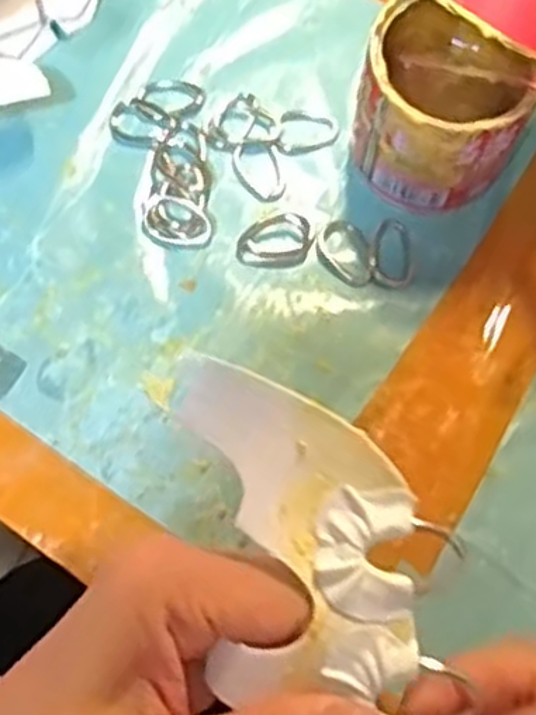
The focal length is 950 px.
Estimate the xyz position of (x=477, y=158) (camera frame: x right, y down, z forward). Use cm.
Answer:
(7.7, -7.4, 34.8)

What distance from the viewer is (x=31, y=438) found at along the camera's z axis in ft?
1.197

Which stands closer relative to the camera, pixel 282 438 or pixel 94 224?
pixel 282 438

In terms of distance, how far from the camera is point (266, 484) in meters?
0.244

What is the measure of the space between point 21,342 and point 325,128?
157mm

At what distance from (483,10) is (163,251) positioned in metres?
0.156

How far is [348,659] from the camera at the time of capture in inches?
9.20

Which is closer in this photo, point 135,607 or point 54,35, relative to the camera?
point 135,607

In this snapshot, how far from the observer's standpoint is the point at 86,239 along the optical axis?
390 millimetres

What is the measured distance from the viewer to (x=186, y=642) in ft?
0.770

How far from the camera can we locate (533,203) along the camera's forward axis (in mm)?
397

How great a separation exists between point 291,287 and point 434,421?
7.7 centimetres

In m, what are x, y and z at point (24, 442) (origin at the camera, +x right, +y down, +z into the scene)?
(-0.094, 0.033, 0.364)

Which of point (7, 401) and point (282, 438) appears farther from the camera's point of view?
point (7, 401)

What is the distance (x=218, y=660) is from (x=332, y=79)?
26.4 centimetres

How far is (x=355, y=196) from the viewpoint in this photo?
1.306ft

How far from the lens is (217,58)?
1.354ft

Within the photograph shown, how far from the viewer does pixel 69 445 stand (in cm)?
36.6

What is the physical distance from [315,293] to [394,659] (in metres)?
0.181

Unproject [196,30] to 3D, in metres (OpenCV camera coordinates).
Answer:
(-0.032, -0.147, 0.416)

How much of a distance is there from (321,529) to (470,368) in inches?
6.13
